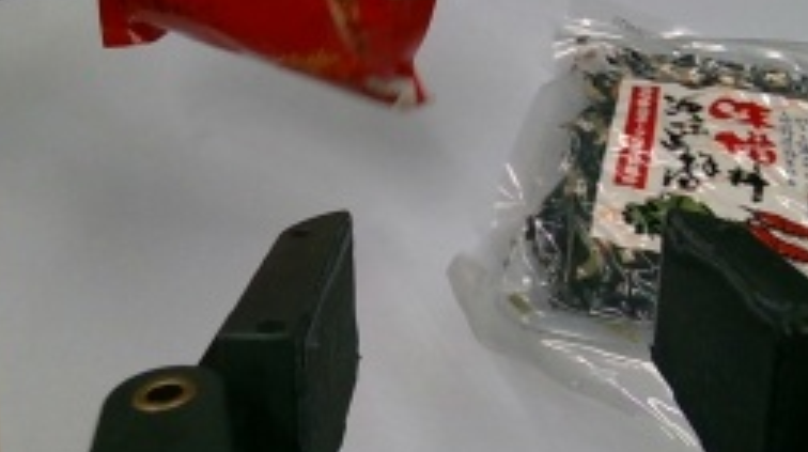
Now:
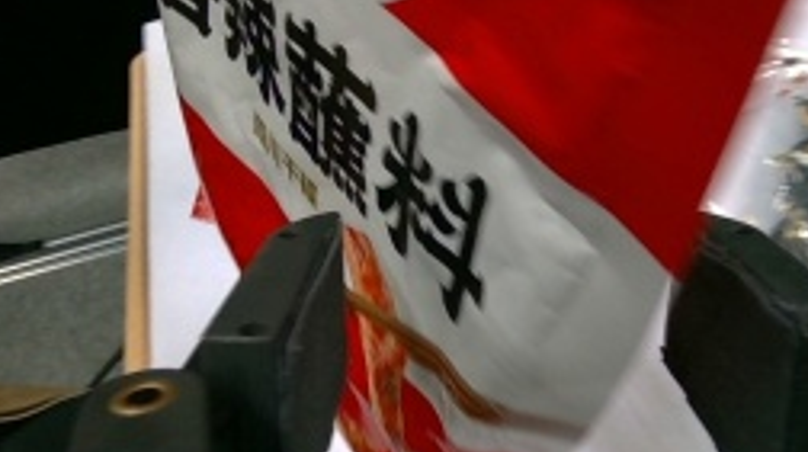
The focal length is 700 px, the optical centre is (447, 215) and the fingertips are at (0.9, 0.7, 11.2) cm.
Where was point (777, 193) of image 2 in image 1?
[563, 156]
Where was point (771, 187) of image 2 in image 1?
[559, 151]
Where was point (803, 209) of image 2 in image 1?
[580, 169]
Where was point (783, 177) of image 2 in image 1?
[569, 142]
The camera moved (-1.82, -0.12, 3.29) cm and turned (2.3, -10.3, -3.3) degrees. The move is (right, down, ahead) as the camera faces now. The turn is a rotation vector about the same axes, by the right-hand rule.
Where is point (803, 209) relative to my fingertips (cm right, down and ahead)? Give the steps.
Same point in image 1: (580, 169)
Lens distortion: small
Corrected for the turn = (580, 169) rotated by (-2.3, 10.3, 3.3) degrees = (718, 207)
Parallax in x = 718 - 803 = -85 px
Pixels from centre = 718 - 447 = 271 px
Depth = (focal length * move right - pixels from centre * move ahead) / parallax = (700 * (-1.82) - 271 * 3.29) / (-85) = (-1274 - 891.59) / (-85) = -2165.59 / (-85) = 25.5 cm
Right of the camera = (x - centre x) * depth / focal length = (803 - 447) * 25.5 / 700 = 13.0 cm
Down from the camera = (y - centre y) * depth / focal length = (209 - 215) * 25.5 / 700 = -0.2 cm
From the fingertips = (right, down, depth) - fingertips = (13.0, -0.2, 25.5) - (0.9, 0.7, 11.2) = (12.1, -0.9, 14.3) cm
Would the fingertips close on that exact spot? no
